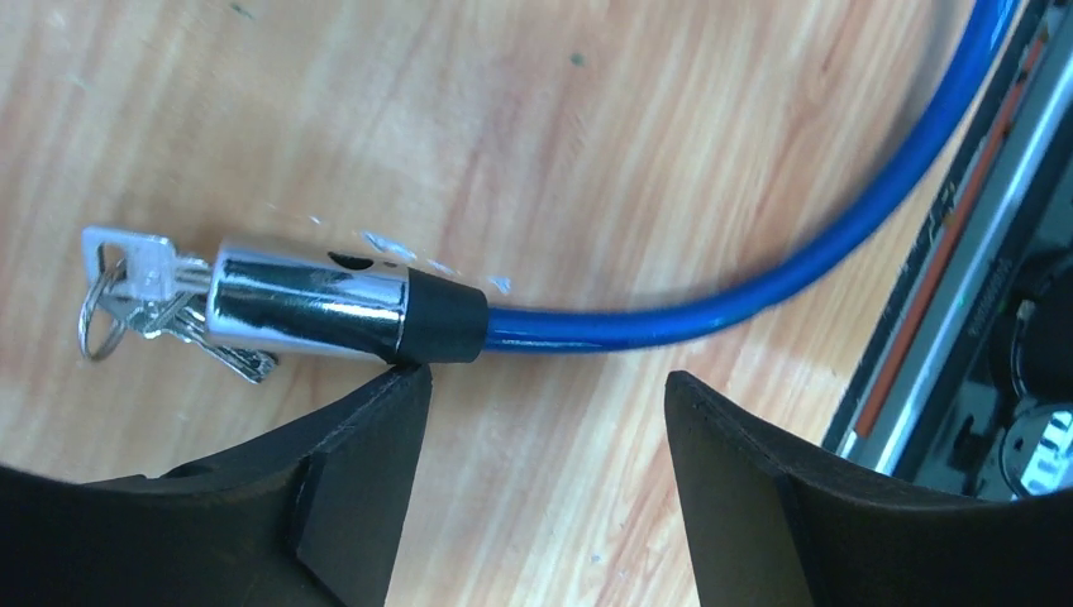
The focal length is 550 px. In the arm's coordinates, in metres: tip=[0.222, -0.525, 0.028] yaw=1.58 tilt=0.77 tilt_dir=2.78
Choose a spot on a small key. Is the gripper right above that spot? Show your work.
Small key: at (172, 316)
Going straight down, the gripper lands at: (527, 363)
Gap right in the image ≈ -0.089 m
Gap up in the image ≈ 0.020 m
Image right, in the arm's axes = (cos(yaw), sin(yaw)) = (cos(1.58), sin(1.58)) = (-0.009, 1.000)
Image up, in the arm's axes = (-sin(yaw), cos(yaw)) = (-1.000, -0.009)
Move = gap right × image right + gap up × image up = -0.089 × (-0.009, 1.000) + 0.020 × (-1.000, -0.009) = (-0.019, -0.089) m
Goal = tip + move = (0.222, -0.525) + (-0.019, -0.089) = (0.203, -0.614) m
Length of the move = √((-0.019)² + (-0.089)²) = 0.091 m
Lined up (within 0.02 m)? 0.091 ≥ 0.02, so no
